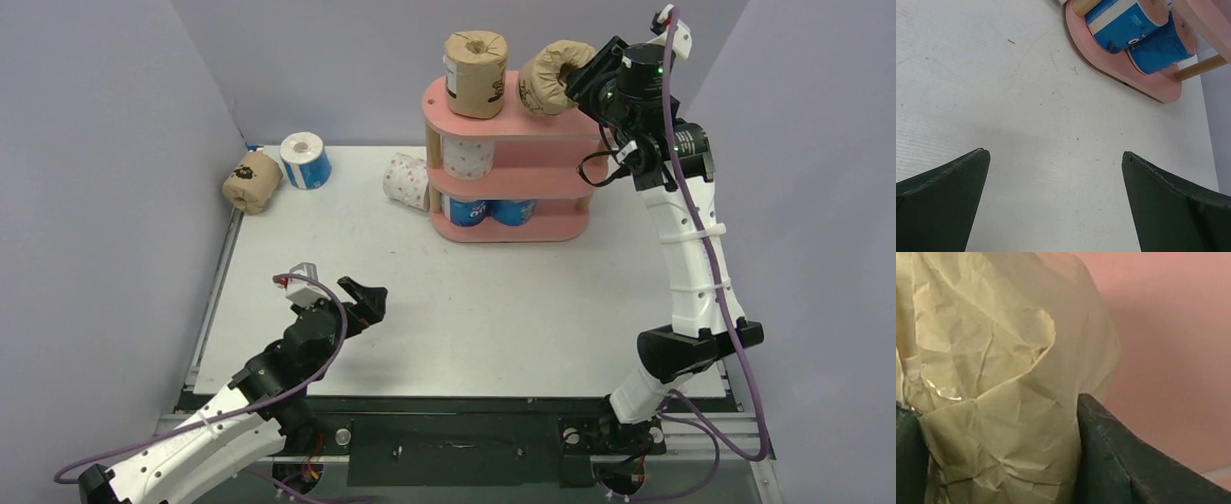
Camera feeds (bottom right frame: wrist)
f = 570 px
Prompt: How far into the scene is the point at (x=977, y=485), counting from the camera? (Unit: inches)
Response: 4.8

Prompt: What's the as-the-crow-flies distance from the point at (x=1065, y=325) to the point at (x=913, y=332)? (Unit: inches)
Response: 1.4

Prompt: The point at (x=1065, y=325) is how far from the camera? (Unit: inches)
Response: 5.1

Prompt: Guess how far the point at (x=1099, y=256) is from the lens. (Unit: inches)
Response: 11.0

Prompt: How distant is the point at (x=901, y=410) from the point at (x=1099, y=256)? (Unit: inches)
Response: 7.1

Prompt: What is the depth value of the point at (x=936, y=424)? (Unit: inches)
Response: 4.7

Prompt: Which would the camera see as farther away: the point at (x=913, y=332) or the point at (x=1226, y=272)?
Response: point at (x=1226, y=272)

